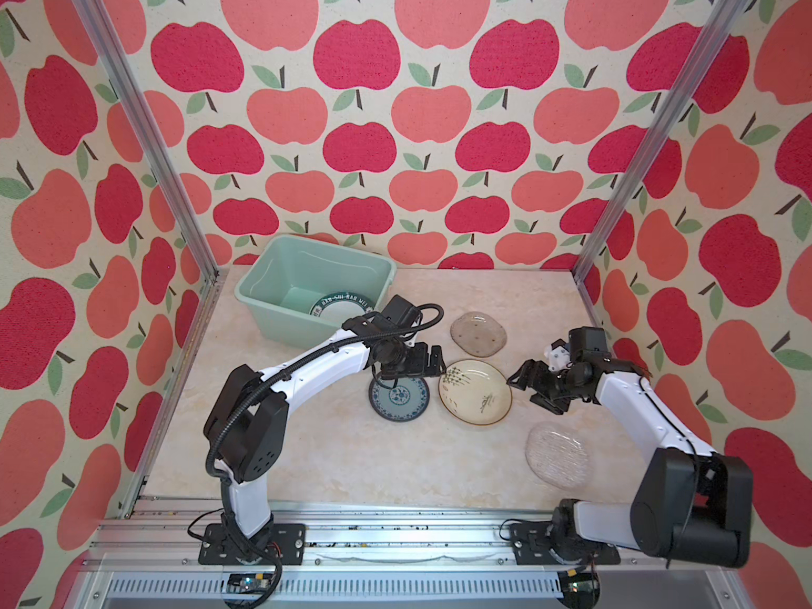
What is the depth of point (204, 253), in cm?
119.1
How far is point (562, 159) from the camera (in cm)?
98.9
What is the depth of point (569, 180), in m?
1.035
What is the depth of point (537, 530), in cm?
76.5
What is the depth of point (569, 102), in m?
0.887
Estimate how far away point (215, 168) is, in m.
0.998
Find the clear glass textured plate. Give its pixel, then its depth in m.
(559, 455), 0.869 m
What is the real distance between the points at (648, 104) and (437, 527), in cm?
104.3
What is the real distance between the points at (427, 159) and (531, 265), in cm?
51.7
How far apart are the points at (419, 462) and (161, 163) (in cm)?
94.7
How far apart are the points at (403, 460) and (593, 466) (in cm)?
42.3
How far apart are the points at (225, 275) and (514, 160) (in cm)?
91.6
